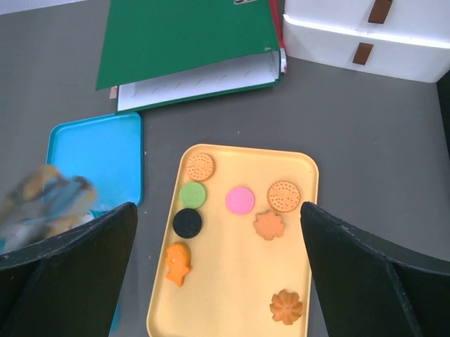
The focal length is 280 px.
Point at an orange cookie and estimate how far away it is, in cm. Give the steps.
Position in the image: (283, 193)
Edges: (267, 196), (299, 196)
Size in the image = 299 − 267 = 32 px
Real size ≈ 4.8 cm
Depth = focal length × real size ÷ size in the image = 280 × 4.8 ÷ 32 = 42.0 cm
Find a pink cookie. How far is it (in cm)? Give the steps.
Position in the image: (240, 200)
Edges: (226, 200), (254, 200)
Size in the image = 254 − 226 = 28 px
Real size ≈ 4.4 cm
Depth = focal length × real size ÷ size in the image = 280 × 4.4 ÷ 28 = 44.0 cm
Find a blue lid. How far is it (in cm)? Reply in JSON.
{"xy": [99, 149], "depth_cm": 50.5}
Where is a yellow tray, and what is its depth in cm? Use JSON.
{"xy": [222, 300], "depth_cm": 39.4}
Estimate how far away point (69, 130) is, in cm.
53.0
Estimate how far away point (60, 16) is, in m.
0.635
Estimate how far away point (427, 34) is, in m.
0.376
